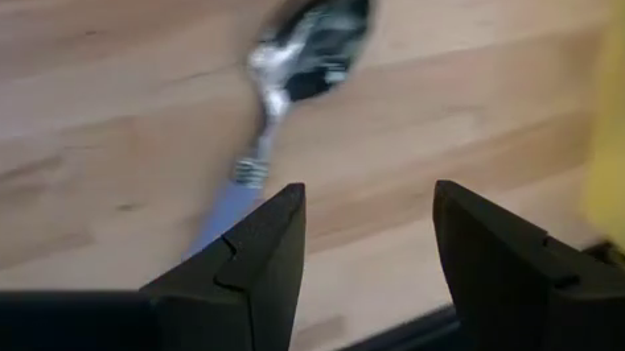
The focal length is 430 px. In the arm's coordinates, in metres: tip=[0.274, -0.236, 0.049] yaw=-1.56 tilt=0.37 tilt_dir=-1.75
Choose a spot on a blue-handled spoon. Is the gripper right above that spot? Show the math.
Blue-handled spoon: at (290, 67)
Where the gripper would land: (300, 112)
Offset right in the picture ≈ -0.007 m
Offset up in the picture ≈ 0.022 m
Picture right, in the arm's axes = (cos(yaw), sin(yaw)) = (cos(-1.56), sin(-1.56)) = (0.011, -1.000)
Picture up, in the arm's axes = (-sin(yaw), cos(yaw)) = (1.000, 0.011)
Move = offset right × picture right + offset up × picture up = -0.007 × (0.011, -1.000) + 0.022 × (1.000, 0.011) = (0.022, 0.007) m
Goal = tip + move = (0.274, -0.236) + (0.022, 0.007) = (0.296, -0.229) m
Distance to move = √(0.022² + 0.007²) = 0.023 m
Lined up (within 0.02 m)? 0.023 ≥ 0.02, so no
